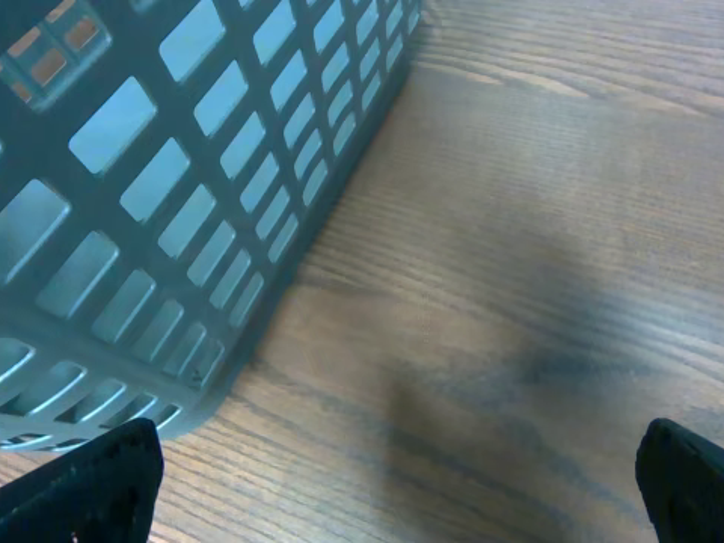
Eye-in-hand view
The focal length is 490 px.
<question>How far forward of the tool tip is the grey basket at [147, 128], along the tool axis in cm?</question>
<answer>6.8 centimetres</answer>
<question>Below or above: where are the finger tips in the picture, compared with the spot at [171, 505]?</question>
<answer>above</answer>
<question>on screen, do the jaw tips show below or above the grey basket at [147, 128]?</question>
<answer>below</answer>
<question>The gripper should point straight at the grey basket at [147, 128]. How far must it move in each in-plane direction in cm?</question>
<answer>6.9 centimetres left; 4.8 centimetres up</answer>
